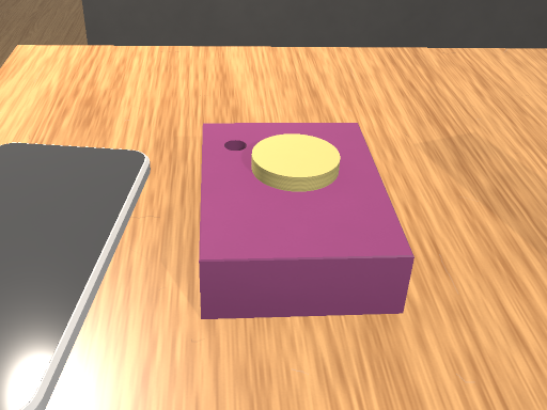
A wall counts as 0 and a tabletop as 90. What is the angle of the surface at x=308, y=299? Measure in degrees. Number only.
0

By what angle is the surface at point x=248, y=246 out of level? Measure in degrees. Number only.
0

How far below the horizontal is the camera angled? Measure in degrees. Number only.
34

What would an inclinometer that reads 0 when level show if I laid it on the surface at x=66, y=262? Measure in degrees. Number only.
0

